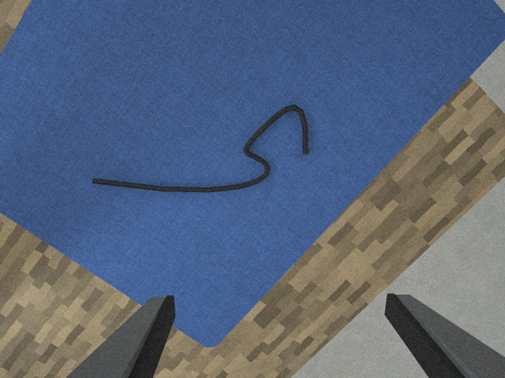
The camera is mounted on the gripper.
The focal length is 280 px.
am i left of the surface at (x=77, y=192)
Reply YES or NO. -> NO
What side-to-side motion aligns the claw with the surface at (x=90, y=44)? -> left by 16.3 centimetres
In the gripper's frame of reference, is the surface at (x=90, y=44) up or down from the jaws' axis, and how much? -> up by 12.7 centimetres
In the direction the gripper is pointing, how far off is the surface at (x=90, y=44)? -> 22.3 centimetres
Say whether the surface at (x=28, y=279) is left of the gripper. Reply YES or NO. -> YES
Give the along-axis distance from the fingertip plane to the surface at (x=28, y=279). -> 22.1 centimetres
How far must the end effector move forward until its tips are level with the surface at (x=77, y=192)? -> 22.2 centimetres
